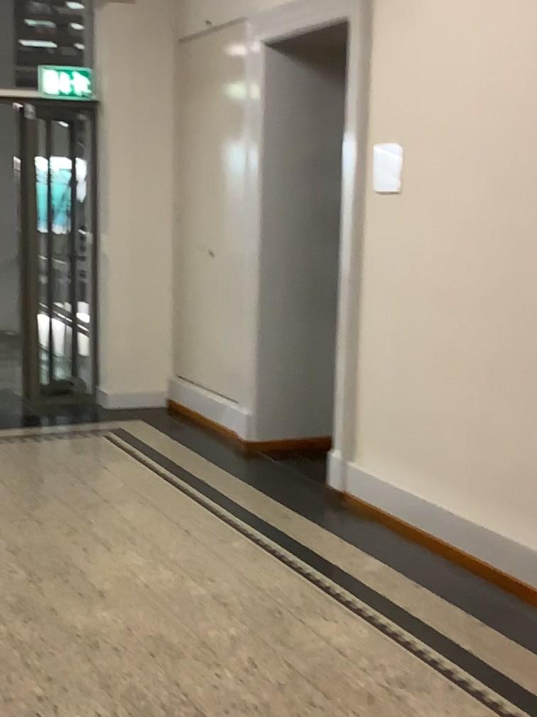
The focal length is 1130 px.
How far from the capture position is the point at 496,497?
4.61 meters

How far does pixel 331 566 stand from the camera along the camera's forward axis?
15.4 feet

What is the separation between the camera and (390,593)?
4.40 meters

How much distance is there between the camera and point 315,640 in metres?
3.92

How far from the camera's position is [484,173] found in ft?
15.0

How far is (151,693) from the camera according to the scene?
3.45m

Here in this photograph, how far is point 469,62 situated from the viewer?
4643mm
